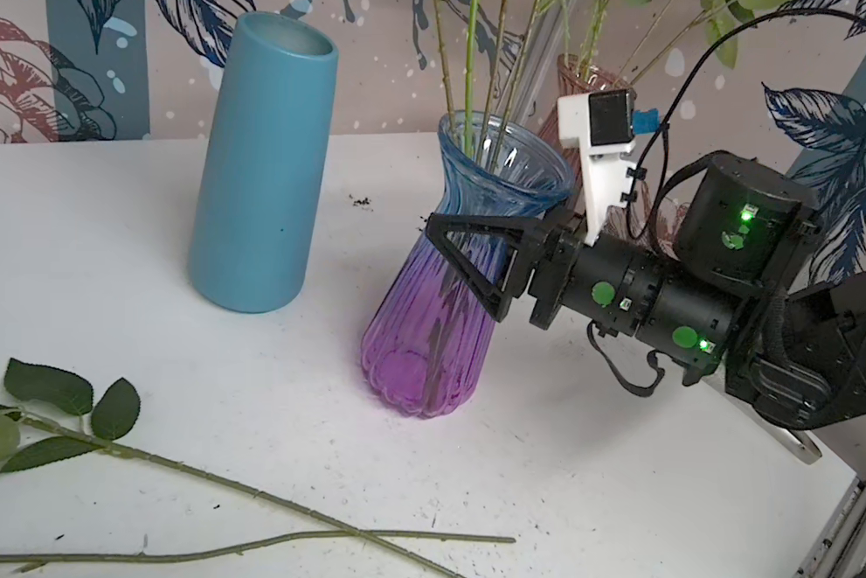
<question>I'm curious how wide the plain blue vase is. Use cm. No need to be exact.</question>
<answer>9</answer>
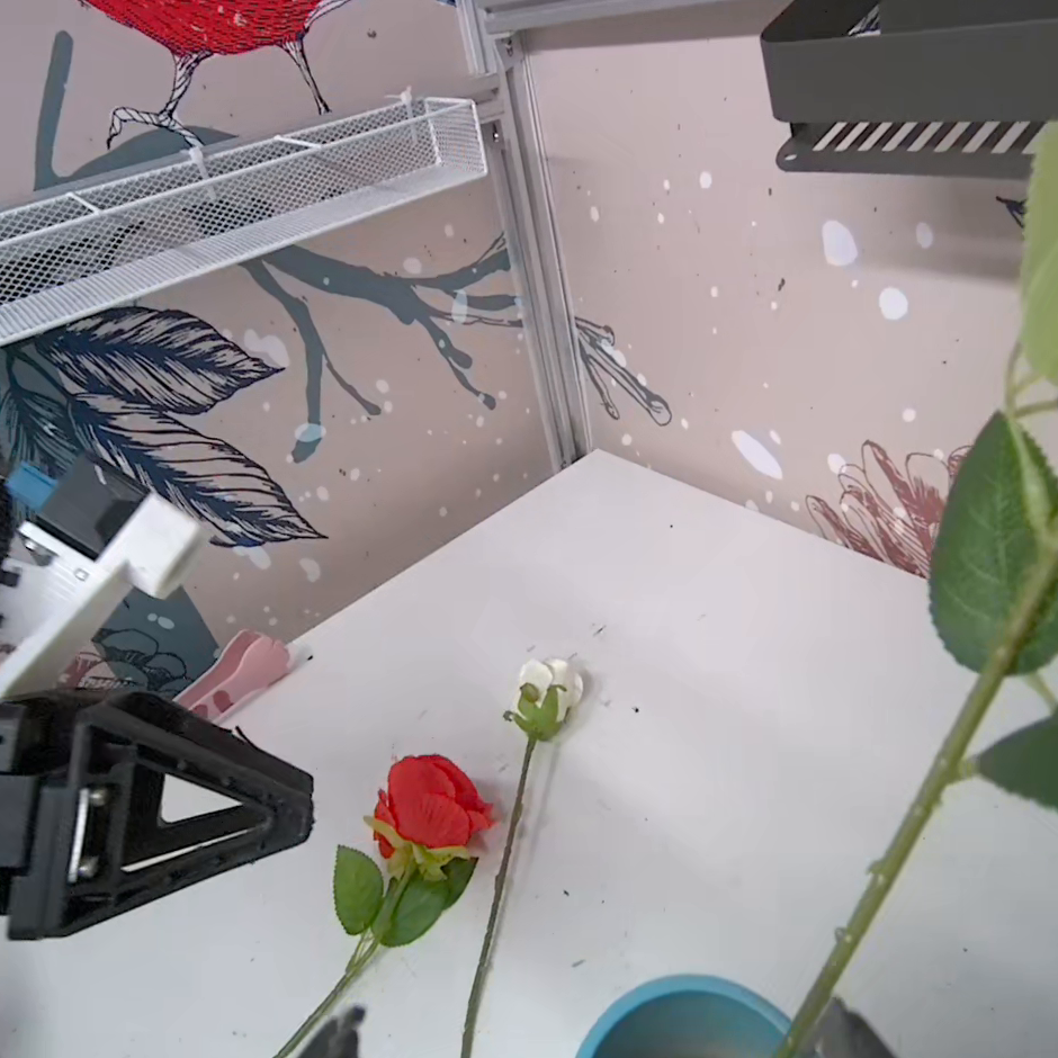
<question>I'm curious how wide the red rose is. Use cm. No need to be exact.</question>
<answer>7</answer>
